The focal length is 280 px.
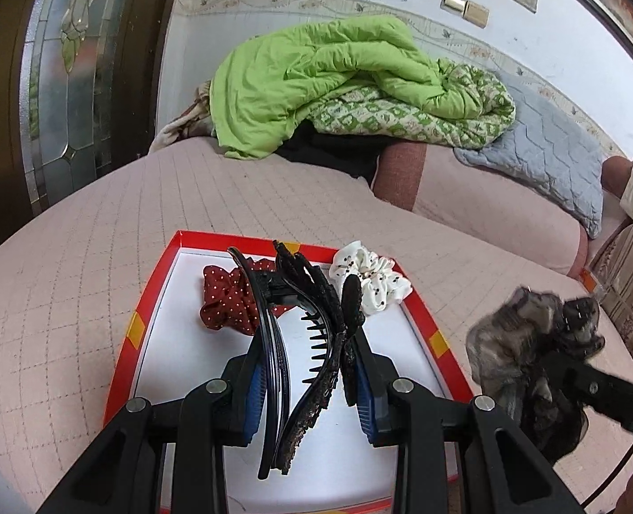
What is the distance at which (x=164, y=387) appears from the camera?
0.514 ft

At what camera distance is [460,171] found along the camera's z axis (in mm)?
601

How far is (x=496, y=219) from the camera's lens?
2.014 ft

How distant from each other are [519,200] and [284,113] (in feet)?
2.164

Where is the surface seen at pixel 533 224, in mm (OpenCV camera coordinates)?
(618, -95, 599)

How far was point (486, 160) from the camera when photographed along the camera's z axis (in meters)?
0.578

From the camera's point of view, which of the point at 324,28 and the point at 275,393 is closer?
the point at 275,393

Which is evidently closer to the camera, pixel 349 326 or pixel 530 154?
pixel 349 326

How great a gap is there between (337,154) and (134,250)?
20.99 inches

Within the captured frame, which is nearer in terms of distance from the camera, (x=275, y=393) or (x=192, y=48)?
(x=275, y=393)

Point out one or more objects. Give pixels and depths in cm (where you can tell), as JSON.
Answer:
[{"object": "red tray", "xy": [136, 326], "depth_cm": 16.8}, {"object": "white scrunchie", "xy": [370, 284], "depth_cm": 27.3}, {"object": "green blanket", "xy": [312, 72], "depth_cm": 57.1}, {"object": "red dotted scrunchie", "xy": [225, 297], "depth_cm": 20.7}, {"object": "big black hair clip", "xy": [308, 348]}]

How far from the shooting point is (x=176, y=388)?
0.519 feet

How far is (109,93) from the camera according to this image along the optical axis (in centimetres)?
57.8

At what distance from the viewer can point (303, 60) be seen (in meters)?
0.564

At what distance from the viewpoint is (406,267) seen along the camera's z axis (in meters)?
0.394

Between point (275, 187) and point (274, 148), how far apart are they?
6.92 inches

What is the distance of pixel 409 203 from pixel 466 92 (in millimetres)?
350

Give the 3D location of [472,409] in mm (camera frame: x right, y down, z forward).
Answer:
(45, 43, 60)
